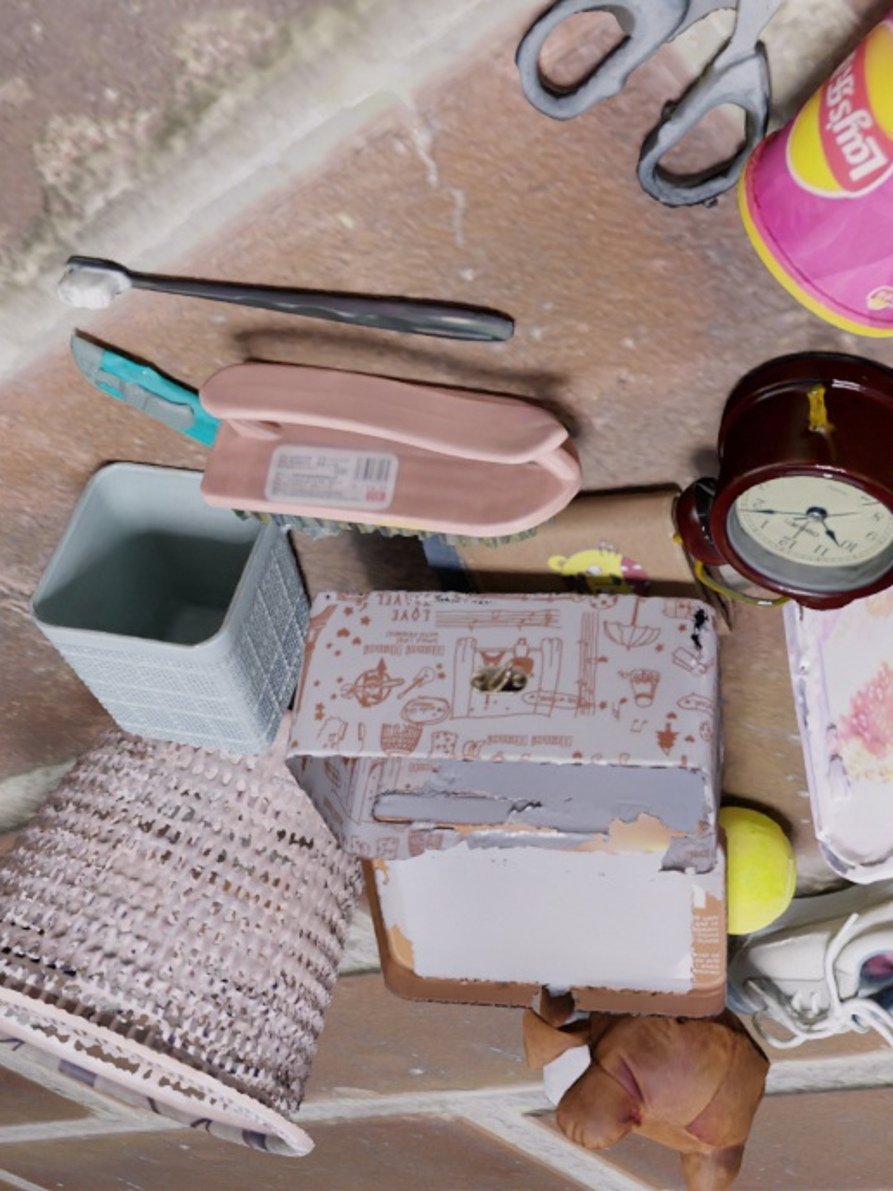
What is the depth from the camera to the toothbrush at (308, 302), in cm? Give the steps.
Edge pixels: (60, 279), (513, 320)
Physical size across the line of sight ≈ 17.1 cm
Size in the image = √((513 − 60)² + (320 − 279)²) = 455 px
Focal length ≈ 1590 px
Depth = focal length × physical size / size in the image = 1590 × 17.1 / 455 = 59.8 cm
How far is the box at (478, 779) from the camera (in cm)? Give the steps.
Edge pixels: (286, 760), (720, 760)
Physical size across the line of sight ≈ 20.1 cm
Size in the image = 720 − 286 = 434 px
Depth = focal length × physical size / size in the image = 1590 × 20.1 / 434 = 73.6 cm
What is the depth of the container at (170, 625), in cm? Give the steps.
Edge pixels: (170, 467), (170, 741)
Physical size across the line of sight ≈ 12.6 cm
Size in the image = 741 − 467 = 274 px
Depth = focal length × physical size / size in the image = 1590 × 12.6 / 274 = 73.1 cm
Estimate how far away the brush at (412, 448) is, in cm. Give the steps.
Edge pixels: (217, 434), (580, 472)
Physical size across the line of sight ≈ 14.1 cm
Size in the image = √((580 − 217)² + (472 − 434)²) = 365 px
Depth = focal length × physical size / size in the image = 1590 × 14.1 / 365 = 61.4 cm
